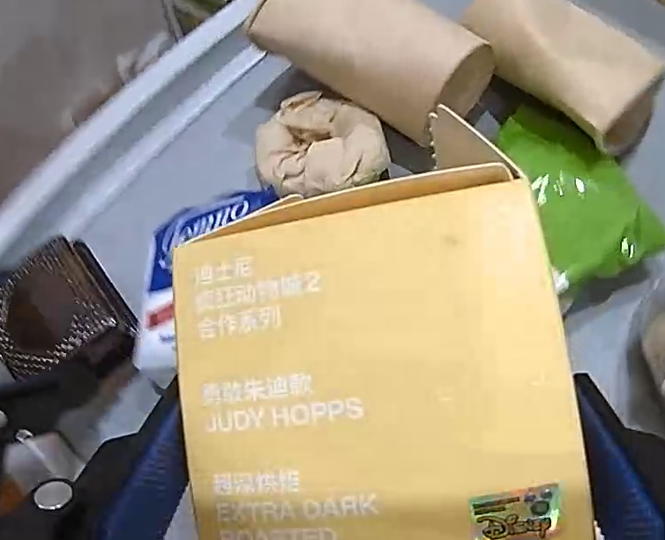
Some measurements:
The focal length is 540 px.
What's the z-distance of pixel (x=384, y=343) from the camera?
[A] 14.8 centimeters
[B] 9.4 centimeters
B
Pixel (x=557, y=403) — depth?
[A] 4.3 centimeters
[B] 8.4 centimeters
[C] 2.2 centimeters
B
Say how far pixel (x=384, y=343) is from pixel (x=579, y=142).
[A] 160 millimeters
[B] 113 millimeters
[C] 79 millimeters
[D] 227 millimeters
A
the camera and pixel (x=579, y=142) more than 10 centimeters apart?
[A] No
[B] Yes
B
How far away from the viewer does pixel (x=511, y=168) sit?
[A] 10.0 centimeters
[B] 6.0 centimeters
A
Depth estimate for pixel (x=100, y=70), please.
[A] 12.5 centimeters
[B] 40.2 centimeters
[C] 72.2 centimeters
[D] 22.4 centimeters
C
